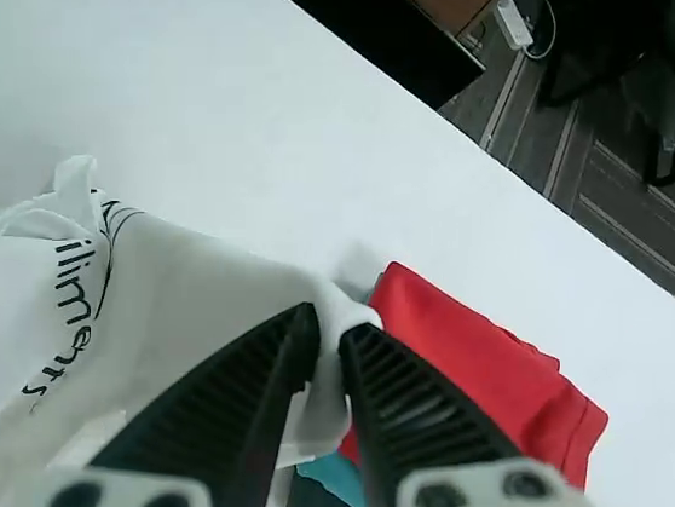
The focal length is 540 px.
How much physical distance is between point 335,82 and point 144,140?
0.535 feet

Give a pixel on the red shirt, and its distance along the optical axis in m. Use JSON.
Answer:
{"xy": [477, 361], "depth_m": 0.352}

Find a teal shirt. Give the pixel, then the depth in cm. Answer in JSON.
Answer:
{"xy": [324, 472], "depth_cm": 30.6}

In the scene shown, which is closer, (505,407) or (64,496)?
(64,496)

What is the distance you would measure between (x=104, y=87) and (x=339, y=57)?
0.615 feet

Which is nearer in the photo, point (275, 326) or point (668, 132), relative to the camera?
point (275, 326)

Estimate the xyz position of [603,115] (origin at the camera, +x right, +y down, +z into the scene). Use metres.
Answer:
(0.929, -0.483, 1.879)

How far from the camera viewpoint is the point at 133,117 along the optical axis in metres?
0.370

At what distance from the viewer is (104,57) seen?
14.76 inches

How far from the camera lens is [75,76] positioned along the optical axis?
0.363 meters

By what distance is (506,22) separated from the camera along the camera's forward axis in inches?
70.52

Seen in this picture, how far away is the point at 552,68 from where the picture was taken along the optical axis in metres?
1.836

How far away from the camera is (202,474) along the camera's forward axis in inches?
3.25

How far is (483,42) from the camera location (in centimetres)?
175.0

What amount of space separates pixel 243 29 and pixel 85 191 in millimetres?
189

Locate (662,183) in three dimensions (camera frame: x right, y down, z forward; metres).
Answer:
(1.108, -0.239, 1.830)

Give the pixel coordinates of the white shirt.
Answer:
(137, 278)

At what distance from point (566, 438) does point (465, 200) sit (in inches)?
7.94

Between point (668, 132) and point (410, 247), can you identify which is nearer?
point (410, 247)

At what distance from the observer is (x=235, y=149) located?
392 millimetres
